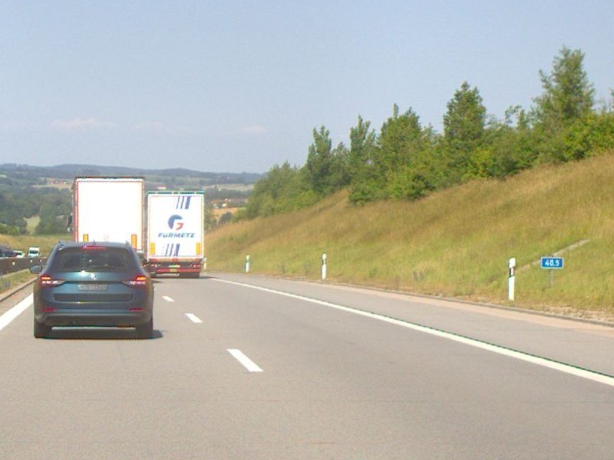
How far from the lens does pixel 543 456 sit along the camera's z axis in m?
18.3

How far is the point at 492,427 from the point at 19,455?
465 centimetres

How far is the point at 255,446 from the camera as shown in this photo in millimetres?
18754

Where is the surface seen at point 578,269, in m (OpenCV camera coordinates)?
(6.68, 0.97, 64.26)

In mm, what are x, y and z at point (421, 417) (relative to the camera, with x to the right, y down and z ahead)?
(970, 1582, 22039)

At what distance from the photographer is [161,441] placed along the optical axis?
63.0 feet

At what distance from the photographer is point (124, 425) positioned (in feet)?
67.0

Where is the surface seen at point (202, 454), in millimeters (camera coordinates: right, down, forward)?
(-727, 1545, 17862)

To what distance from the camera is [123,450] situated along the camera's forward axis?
60.1 feet

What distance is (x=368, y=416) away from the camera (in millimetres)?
22146

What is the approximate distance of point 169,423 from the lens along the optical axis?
20.9 metres

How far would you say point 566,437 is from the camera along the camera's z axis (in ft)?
65.1

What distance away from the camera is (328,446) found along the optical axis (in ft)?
61.7
